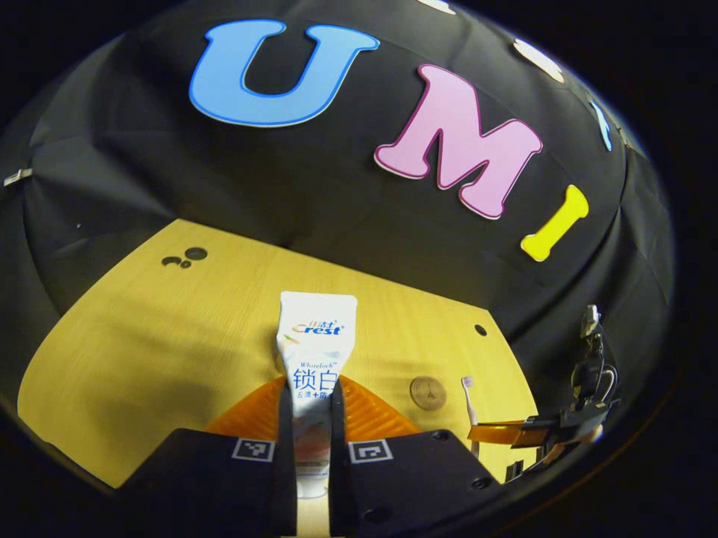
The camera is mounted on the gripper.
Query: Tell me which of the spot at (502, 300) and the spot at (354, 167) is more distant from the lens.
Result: the spot at (502, 300)
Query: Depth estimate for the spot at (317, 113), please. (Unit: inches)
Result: 13.0 inches
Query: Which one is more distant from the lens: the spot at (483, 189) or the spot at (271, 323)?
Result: the spot at (483, 189)
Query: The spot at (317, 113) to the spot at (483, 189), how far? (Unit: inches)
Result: 15.0 inches
